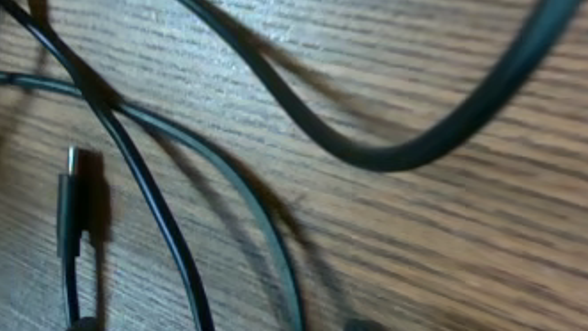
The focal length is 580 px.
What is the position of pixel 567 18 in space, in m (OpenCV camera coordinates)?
(0.045, -0.024, 0.099)

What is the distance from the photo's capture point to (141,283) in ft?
0.455

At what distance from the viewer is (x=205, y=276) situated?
5.17 inches

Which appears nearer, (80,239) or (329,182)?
(329,182)

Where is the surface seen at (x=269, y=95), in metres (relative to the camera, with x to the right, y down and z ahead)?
(-0.005, -0.015, 0.121)

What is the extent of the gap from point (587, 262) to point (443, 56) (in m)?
0.042

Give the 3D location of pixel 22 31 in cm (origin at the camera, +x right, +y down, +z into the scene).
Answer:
(-7.4, -3.6, 14.8)

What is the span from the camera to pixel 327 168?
0.386ft

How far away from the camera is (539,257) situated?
10.4cm

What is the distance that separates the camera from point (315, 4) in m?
0.115

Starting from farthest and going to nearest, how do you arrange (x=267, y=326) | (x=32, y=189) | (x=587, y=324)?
1. (x=32, y=189)
2. (x=267, y=326)
3. (x=587, y=324)

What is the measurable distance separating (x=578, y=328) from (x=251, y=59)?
0.252 ft

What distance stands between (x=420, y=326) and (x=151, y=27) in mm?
86

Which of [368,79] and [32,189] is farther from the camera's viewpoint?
[32,189]

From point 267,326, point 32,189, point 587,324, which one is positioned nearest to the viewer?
point 587,324

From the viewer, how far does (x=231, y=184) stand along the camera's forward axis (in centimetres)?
12.6

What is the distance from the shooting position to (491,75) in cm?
10.4

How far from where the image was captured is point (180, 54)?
129 mm

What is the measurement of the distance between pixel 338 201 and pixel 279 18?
0.039m

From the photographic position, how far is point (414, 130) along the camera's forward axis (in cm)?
11.0

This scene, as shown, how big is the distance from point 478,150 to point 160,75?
0.071 metres

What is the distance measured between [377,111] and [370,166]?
1.1cm

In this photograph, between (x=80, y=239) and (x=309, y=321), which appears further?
(x=80, y=239)
